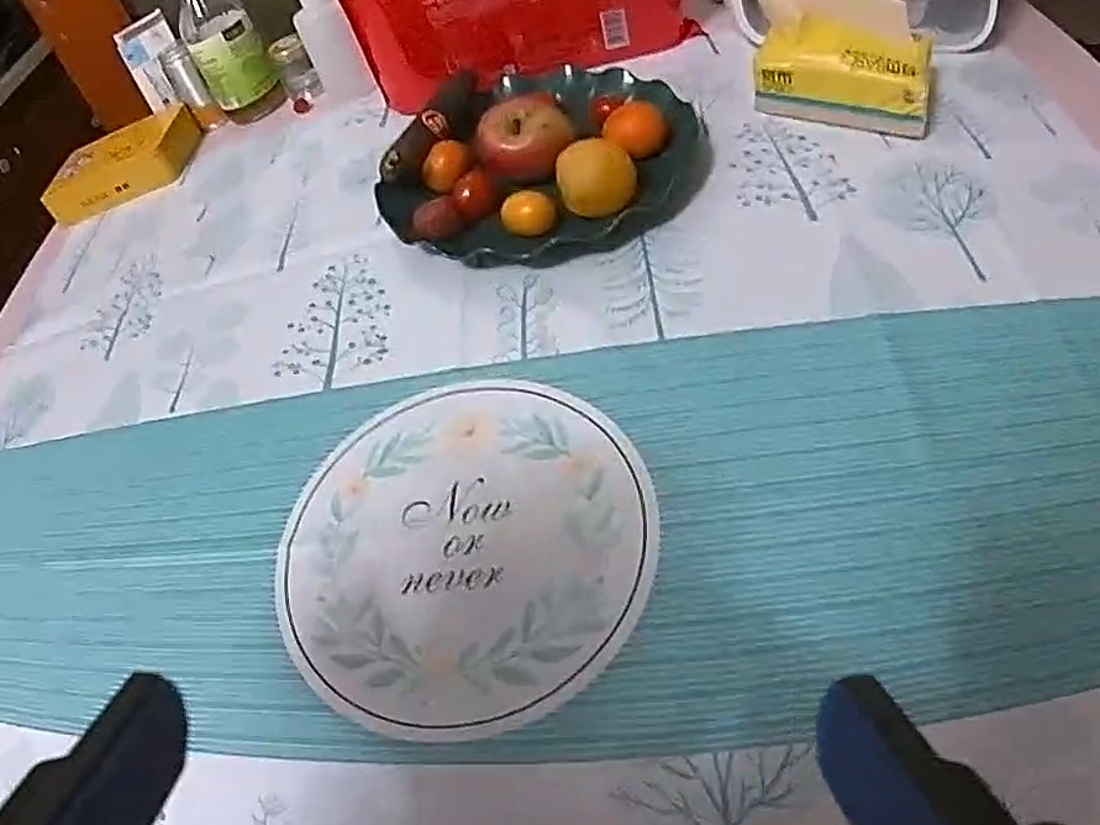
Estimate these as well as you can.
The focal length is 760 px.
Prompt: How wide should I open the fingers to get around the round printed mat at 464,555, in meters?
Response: Just about 0.204 m.

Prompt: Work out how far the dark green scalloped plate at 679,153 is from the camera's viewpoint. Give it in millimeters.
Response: Roughly 480 mm from the viewpoint.

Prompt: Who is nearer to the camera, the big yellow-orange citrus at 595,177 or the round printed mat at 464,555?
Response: The round printed mat, I think.

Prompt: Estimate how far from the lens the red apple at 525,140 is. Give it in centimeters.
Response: Depth: 47.7 cm.

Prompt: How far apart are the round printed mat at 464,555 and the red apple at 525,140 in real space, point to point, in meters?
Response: ~0.284 m

